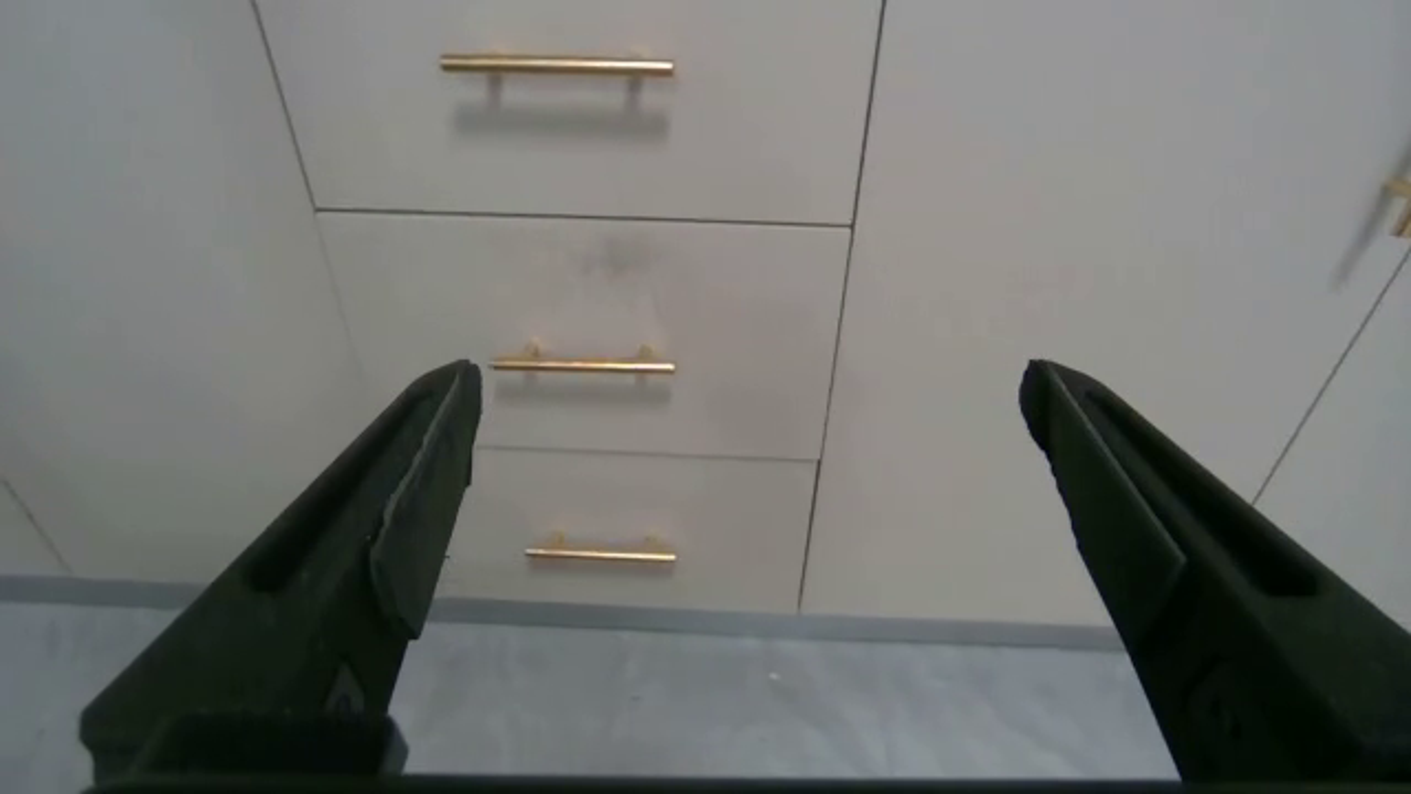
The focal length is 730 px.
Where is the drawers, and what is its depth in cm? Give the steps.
Position in the image: (583, 287)
Opposite edges: (350, 329), (833, 344)
Span in pixels = sqrt((833 - 350)**2 + (344 - 329)**2) = 483 px
Actual span ~ 39.4 cm
Distance = focal length * actual span / span in pixels = 730 * 39.4 / 483 = 59.5 cm
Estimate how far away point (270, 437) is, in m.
0.674
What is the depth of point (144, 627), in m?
0.785
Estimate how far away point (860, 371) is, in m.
0.601
